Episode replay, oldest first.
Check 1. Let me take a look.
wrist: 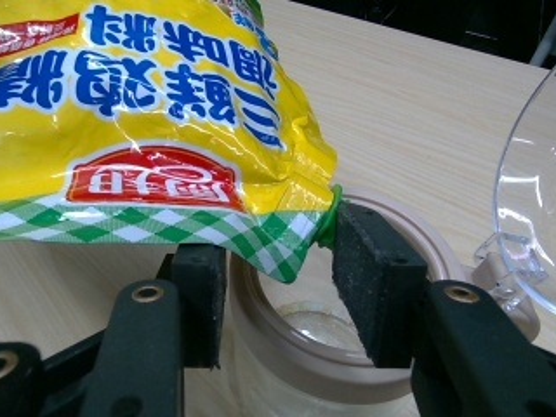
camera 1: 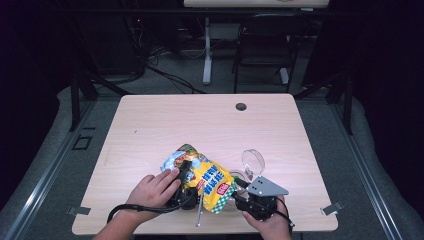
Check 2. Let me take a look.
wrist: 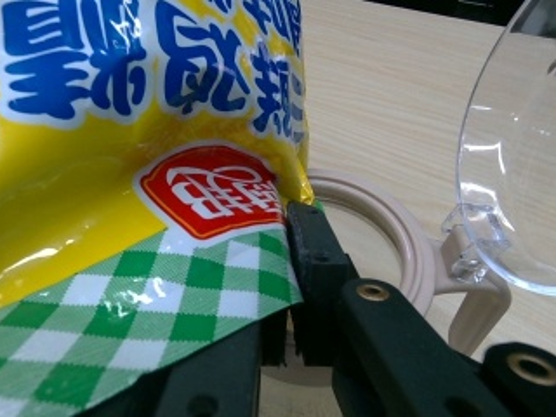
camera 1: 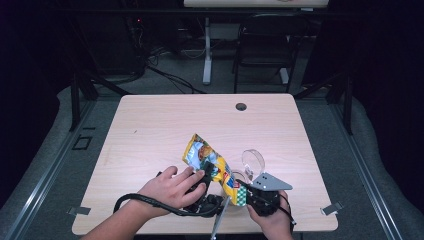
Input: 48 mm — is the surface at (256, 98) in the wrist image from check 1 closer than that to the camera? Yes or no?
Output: No
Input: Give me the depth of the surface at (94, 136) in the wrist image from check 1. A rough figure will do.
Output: It's 80 mm away.
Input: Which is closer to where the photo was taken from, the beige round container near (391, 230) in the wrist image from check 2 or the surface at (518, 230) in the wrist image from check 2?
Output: Going with the surface at (518, 230) in the wrist image from check 2.
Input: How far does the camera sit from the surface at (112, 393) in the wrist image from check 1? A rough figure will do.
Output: 45 mm from the camera.
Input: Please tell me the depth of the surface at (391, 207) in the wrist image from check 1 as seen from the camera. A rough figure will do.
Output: Close to 149 mm.
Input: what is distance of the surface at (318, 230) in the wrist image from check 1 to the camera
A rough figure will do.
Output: Depth: 95 mm.
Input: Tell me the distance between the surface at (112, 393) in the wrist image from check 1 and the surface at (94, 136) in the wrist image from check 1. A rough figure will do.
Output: Approximately 56 mm.
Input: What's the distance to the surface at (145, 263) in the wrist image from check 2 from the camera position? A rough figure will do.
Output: About 68 mm.
